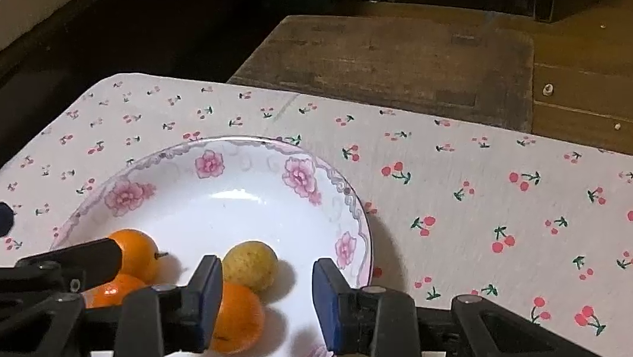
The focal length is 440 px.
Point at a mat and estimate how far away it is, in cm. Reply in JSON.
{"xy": [386, 61], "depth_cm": 38.7}
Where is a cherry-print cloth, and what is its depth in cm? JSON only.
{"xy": [528, 216], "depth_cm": 21.8}
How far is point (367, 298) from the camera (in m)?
0.100
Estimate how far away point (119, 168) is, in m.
0.342
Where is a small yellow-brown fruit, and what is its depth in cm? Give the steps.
Pixel: (250, 265)
Endpoints: (225, 254), (276, 274)
Span in pixels = √((276 - 225)² + (274 - 254)²) = 55 px
Actual span ≈ 2.8 cm
Depth = focal length · actual span / span in pixels = 440 · 2.8 / 55 = 22.4 cm
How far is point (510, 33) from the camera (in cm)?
38.0
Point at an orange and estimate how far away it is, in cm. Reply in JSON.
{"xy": [239, 318], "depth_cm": 19.1}
